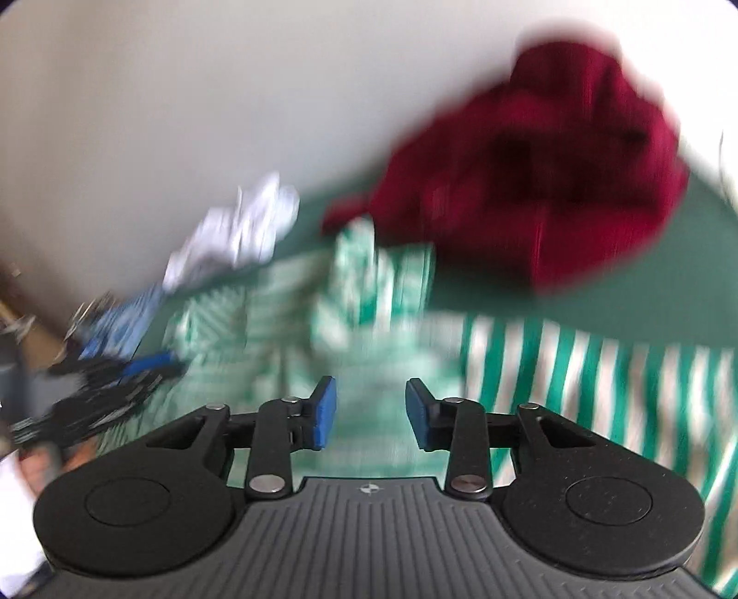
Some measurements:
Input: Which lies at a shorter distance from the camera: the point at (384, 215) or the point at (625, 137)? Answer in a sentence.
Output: Of the point at (384, 215) and the point at (625, 137), nearest the camera position is the point at (625, 137).
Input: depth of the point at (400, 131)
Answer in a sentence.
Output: The point at (400, 131) sits 42.0 centimetres from the camera.
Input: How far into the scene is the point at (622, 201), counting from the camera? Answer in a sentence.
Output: From the viewpoint of this photo, the point at (622, 201) is 18.1 centimetres away.
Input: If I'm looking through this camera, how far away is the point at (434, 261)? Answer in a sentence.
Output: The distance from the camera to the point at (434, 261) is 27.6 centimetres.
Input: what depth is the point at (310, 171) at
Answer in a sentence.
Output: From where the picture was taken, the point at (310, 171) is about 49.9 centimetres away.
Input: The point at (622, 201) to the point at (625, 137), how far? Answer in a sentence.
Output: From the point at (622, 201) to the point at (625, 137) it is 5.2 centimetres.
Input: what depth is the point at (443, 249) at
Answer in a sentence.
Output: As far as I can tell, the point at (443, 249) is 25.6 centimetres from the camera.
